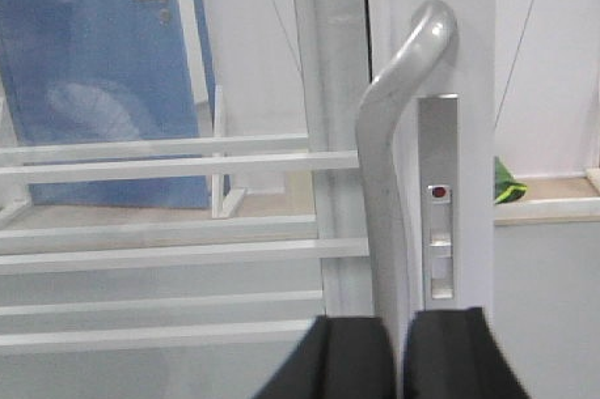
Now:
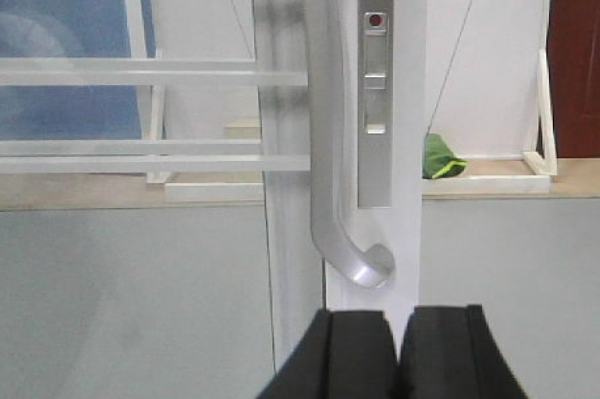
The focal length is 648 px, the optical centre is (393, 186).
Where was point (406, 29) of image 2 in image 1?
[472, 202]
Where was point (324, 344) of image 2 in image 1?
on the gripper
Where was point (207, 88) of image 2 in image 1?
[269, 262]
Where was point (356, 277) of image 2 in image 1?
out of view
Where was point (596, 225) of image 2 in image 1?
out of view
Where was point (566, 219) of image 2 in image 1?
out of view
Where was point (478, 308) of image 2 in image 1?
on the gripper
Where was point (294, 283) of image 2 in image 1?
out of view
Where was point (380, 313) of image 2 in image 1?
on the gripper
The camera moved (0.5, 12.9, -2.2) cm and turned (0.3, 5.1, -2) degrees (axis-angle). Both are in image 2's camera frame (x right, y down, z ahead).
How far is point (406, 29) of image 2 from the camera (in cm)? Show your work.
Same point in image 1: (472, 202)
Lens distortion: small
Without the rotation = (472, 202) rotated by (-0.3, -5.1, 2) degrees = (413, 207)
Disparity in y = 207 - 29 = 178 px
Pixels from centre = 207 - 186 = 21 px
Depth = (focal length * move down - pixels from centre * move ahead) / disparity = (648 * 12.9 - 21 * (-2.2)) / 178 = (8359.2 - (-46.2)) / 178 = 8405.4 / 178 = 47.2 cm
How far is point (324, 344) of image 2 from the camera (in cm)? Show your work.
Same point in image 1: it moves with the camera, so can't triangulate
Depth: about 10.1 cm
